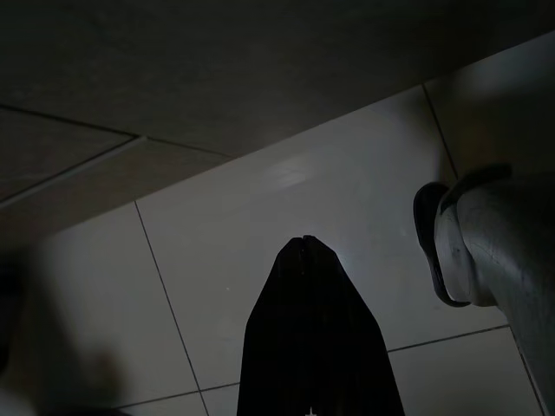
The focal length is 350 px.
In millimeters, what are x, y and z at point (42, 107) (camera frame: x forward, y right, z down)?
(224, -154, -67)

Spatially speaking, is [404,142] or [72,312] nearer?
[404,142]

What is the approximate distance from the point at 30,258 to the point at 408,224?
89.3cm

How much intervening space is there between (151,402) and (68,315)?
0.961 feet

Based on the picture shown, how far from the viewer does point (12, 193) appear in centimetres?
37.8

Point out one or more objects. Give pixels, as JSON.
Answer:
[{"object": "tiled floor", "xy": [261, 225]}]

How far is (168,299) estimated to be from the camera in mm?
749

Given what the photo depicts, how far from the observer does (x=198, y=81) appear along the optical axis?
26.9 cm

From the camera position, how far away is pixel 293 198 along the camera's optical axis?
0.63 m

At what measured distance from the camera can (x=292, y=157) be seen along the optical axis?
62.4 cm

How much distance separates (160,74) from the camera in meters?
0.24

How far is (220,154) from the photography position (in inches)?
22.87

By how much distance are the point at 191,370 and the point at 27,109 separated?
673 millimetres

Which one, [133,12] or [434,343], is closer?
[133,12]

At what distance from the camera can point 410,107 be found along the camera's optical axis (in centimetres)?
56.1

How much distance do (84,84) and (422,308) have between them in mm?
587

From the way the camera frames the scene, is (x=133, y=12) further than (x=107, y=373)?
No

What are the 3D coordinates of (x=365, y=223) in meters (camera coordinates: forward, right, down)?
(0.606, 0.153, 0.025)
